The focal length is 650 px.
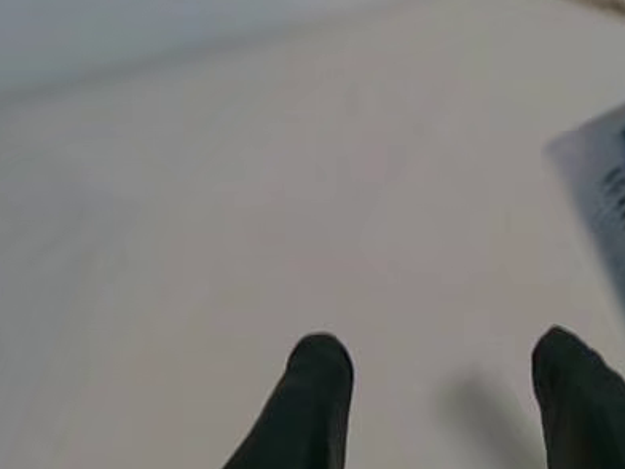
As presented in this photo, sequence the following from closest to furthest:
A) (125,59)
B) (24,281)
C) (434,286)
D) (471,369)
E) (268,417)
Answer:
(268,417)
(471,369)
(434,286)
(24,281)
(125,59)

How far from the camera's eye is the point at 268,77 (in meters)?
0.828

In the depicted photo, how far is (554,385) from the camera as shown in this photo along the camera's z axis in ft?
0.286

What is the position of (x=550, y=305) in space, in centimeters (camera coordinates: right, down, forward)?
(17.7, 5.3, 46.6)

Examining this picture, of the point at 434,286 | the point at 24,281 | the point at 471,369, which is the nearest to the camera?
the point at 471,369

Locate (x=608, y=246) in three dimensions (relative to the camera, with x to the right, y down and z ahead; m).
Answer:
(0.143, 0.006, 0.301)

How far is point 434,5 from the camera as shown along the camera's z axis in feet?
2.980

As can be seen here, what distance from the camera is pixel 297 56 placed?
852mm

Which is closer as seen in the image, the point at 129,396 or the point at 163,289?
the point at 129,396

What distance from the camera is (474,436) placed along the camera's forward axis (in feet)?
1.304

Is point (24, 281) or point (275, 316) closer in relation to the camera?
point (275, 316)

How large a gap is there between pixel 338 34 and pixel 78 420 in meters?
0.598

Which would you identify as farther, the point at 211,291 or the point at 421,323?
the point at 211,291

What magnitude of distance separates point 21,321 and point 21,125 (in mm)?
372

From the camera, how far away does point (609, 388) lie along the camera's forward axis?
0.265ft

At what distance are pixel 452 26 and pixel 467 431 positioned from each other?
0.607m

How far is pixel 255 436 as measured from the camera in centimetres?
7.9

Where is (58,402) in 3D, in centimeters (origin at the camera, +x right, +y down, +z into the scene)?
(-18.6, 12.5, 50.2)

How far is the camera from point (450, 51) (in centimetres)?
80.0

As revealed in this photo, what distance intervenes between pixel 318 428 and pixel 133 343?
476 millimetres

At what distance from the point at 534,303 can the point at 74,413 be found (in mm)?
347

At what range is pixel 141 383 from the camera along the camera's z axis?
49.5cm

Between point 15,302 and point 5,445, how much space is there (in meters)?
0.150
